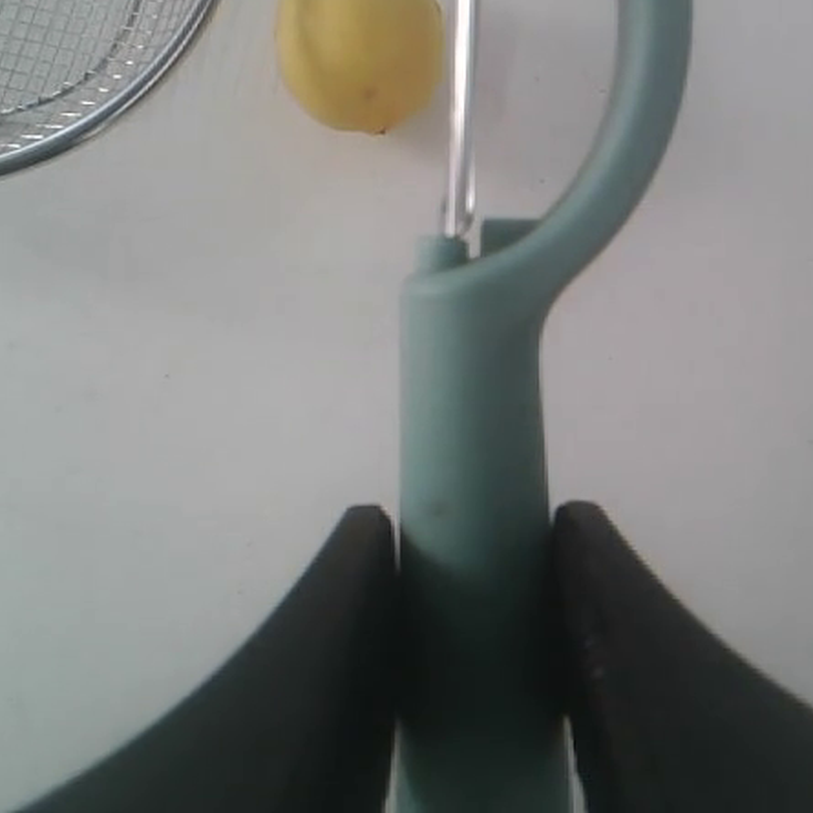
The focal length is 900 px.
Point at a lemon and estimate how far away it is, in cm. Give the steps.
Pixel: (360, 26)
Endpoints: (276, 34), (443, 34)
Size in the image = 443 - 276 = 167 px
Actual size ≈ 5.4 cm
Depth = focal length · actual size / size in the image = 900 · 5.4 / 167 = 29.1 cm
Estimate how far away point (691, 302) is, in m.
0.336
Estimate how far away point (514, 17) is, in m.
0.347
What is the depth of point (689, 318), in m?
0.335
